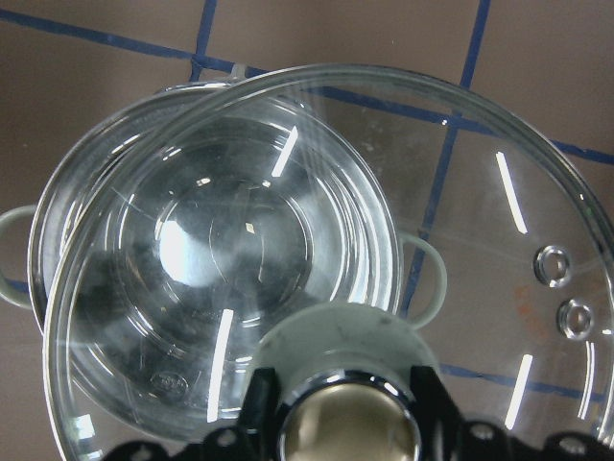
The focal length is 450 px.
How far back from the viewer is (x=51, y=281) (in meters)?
0.277

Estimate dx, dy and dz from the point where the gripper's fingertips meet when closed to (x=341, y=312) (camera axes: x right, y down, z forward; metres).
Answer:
(-0.001, -0.031, -0.011)

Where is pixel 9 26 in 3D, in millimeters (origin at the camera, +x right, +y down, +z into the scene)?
(-256, -176, 378)

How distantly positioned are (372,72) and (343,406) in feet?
0.424

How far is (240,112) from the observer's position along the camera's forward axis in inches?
8.44

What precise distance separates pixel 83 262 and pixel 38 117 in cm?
27.7

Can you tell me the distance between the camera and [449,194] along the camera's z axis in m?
0.425

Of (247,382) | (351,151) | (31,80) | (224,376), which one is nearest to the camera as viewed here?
(247,382)

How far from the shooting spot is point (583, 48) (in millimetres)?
410

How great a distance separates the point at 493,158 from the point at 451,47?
10.9 cm

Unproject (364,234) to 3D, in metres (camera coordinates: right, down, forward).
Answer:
(0.037, 0.002, 0.292)

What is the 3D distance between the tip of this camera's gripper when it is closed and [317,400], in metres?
0.037

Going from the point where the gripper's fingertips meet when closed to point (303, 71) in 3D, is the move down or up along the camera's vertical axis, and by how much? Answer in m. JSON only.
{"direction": "up", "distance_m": 0.122}

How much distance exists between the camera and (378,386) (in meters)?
0.128

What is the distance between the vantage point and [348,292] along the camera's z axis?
31.0 centimetres

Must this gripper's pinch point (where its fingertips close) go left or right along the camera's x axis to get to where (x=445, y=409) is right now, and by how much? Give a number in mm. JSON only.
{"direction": "right", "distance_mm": 26}

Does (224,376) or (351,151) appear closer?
(351,151)

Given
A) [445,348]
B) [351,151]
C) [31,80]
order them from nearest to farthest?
[351,151]
[31,80]
[445,348]

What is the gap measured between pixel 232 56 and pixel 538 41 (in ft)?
0.916

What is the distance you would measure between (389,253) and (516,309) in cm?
22.2

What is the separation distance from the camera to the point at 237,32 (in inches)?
15.36

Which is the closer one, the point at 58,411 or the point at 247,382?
the point at 247,382

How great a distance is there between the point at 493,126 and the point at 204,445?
16.2 centimetres

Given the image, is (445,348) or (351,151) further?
(445,348)

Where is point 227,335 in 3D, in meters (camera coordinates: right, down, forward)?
(-0.053, 0.069, 0.296)

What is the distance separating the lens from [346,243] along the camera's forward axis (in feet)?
0.988

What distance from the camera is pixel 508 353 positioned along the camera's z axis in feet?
1.466
